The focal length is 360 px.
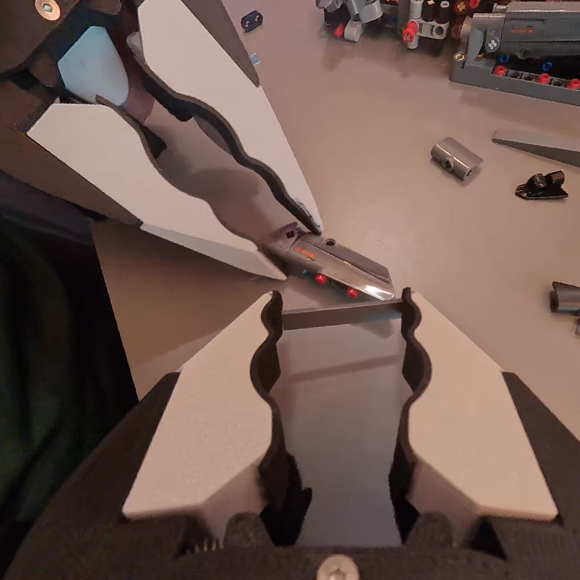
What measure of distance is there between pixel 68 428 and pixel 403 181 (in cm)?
20.4

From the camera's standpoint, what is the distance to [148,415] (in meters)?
0.081

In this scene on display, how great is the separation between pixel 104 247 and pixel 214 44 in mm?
123

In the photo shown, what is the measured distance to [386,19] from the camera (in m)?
0.244

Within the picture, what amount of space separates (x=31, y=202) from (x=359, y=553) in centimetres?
33.4

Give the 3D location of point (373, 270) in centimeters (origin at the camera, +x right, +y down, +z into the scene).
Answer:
(4.0, -0.7, 16.4)

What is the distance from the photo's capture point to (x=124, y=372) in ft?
0.699

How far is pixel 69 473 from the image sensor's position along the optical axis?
0.552 feet

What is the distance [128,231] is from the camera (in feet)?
0.728

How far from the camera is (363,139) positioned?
0.215 metres

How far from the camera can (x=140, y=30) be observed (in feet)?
0.467

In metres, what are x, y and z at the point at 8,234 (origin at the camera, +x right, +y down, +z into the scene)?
(-0.154, -0.027, 0.236)

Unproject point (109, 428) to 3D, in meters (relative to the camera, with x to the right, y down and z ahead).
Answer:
(-0.089, 0.073, 0.193)

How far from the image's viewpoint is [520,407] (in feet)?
0.236

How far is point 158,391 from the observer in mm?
88
